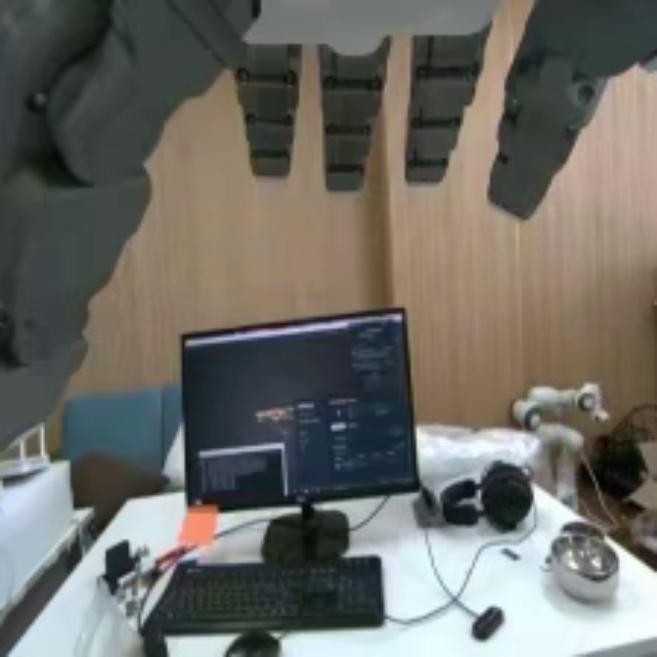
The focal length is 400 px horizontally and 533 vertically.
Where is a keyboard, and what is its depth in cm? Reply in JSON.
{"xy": [271, 593], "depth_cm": 77.9}
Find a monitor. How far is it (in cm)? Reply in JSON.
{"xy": [300, 412], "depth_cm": 94.5}
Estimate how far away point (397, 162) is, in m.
2.510
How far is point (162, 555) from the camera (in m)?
0.956
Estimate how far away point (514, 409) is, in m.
2.568
